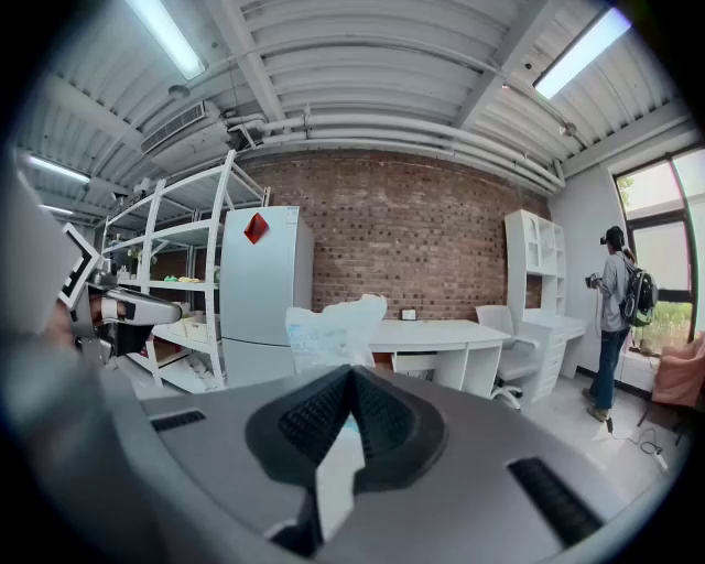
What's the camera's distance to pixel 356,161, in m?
1.558
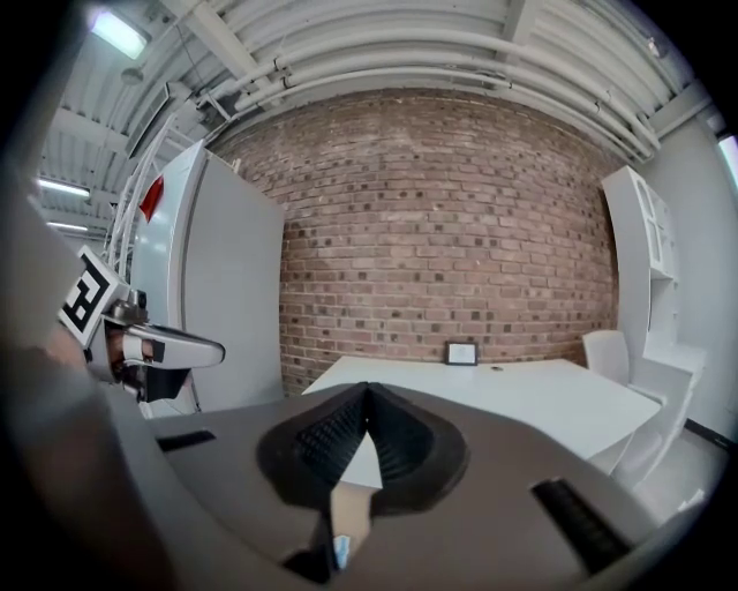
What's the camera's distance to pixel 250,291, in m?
0.635
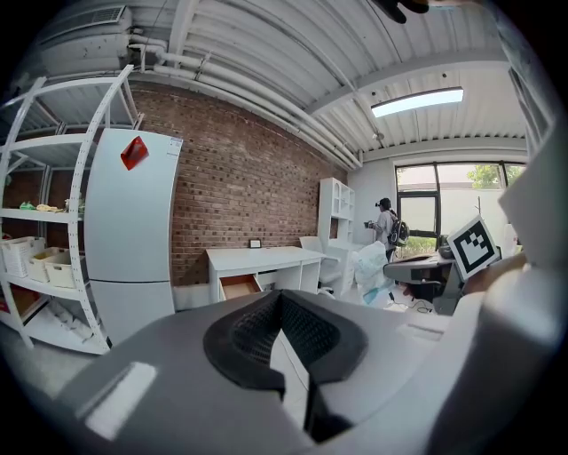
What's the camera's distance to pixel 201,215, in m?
1.250
